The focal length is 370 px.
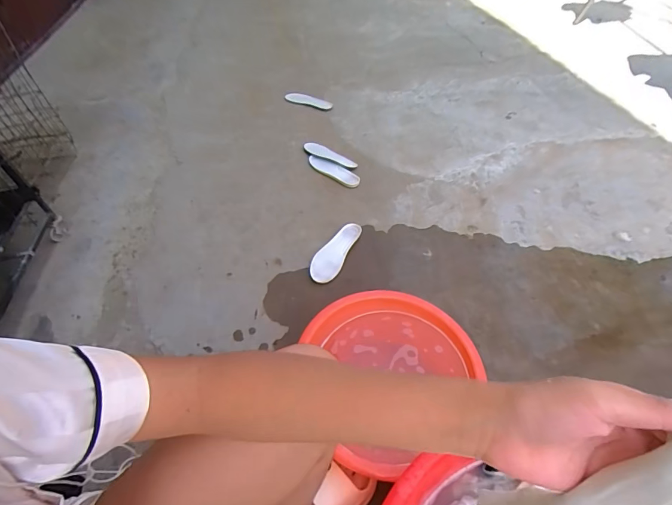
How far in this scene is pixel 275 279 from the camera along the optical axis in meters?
1.008

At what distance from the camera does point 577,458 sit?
221 mm

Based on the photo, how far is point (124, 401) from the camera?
0.800ft

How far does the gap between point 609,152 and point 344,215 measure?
1073mm

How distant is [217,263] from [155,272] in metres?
0.172

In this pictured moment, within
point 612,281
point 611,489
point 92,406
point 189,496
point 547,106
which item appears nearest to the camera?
point 611,489

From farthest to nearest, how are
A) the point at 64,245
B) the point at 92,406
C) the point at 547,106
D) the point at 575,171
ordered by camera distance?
1. the point at 547,106
2. the point at 575,171
3. the point at 64,245
4. the point at 92,406

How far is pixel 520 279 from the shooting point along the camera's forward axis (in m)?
1.013

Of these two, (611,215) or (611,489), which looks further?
(611,215)

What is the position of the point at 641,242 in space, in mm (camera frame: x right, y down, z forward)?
(898, -29, 1101)

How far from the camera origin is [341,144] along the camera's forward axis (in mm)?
1454

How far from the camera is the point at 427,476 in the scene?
562mm

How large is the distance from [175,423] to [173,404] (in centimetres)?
1.5

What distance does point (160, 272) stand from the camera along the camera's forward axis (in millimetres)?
1045

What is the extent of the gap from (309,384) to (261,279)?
0.761m

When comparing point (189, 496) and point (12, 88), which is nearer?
point (189, 496)

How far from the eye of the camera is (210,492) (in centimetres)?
33.3

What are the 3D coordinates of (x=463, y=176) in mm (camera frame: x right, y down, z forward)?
(448, -267, 1312)

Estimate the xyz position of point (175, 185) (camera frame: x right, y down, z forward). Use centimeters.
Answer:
(-56.8, -23.6, 132.4)

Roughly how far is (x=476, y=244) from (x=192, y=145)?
122.0 cm

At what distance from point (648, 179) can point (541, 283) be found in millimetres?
691

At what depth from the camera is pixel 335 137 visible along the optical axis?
4.925 feet

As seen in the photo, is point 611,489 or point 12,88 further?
point 12,88
